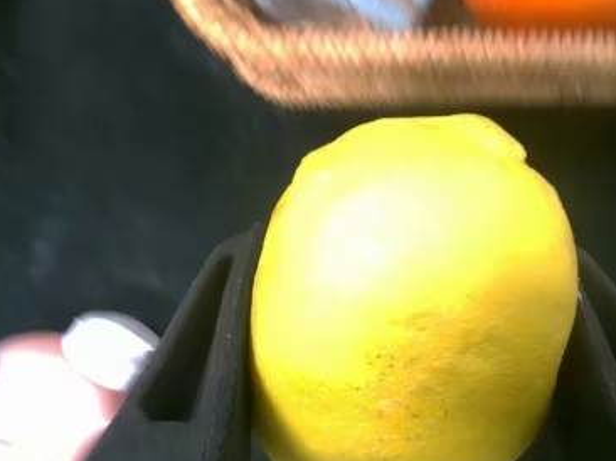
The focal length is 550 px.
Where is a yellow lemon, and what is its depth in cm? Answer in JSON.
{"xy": [416, 278], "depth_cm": 8.5}
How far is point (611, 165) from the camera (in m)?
0.206
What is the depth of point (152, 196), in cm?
21.0
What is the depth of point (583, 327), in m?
0.104
